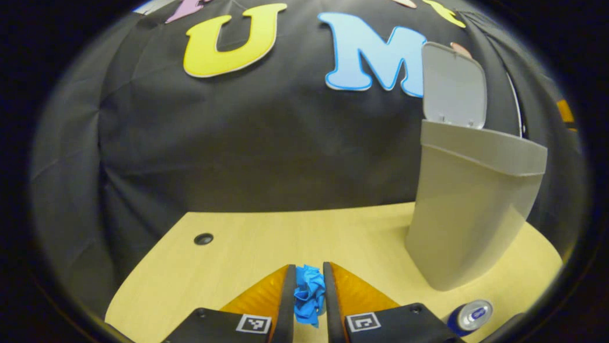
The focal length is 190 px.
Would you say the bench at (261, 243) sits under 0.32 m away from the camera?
No
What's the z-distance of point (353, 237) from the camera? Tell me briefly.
The depth of point (353, 237) is 0.412 m.
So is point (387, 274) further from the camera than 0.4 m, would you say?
No
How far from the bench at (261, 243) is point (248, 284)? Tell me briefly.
The segment joining point (248, 284) and the bench at (261, 243) has a length of 0.132 m.
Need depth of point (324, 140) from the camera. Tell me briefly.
Along the camera's viewing axis, point (324, 140) is 0.491 m out.
